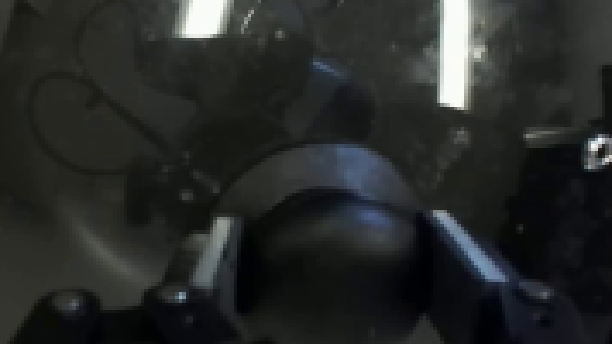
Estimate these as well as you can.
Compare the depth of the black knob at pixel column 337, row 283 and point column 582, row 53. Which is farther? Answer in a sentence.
The farther one is point column 582, row 53.
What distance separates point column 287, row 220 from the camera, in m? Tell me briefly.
0.153 m or so.
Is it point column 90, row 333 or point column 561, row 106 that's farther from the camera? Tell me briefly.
Farther: point column 561, row 106
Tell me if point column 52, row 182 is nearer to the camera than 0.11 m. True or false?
False.
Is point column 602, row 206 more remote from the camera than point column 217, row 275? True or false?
True.
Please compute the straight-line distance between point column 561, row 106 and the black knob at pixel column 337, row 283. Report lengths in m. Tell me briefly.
Somewhere around 0.099 m.
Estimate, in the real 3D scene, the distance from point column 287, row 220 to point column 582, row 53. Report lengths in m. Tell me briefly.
0.109 m or so.
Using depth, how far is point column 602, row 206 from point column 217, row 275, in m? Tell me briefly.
About 0.137 m.
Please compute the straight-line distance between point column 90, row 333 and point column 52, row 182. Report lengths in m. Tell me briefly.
About 0.096 m apart.
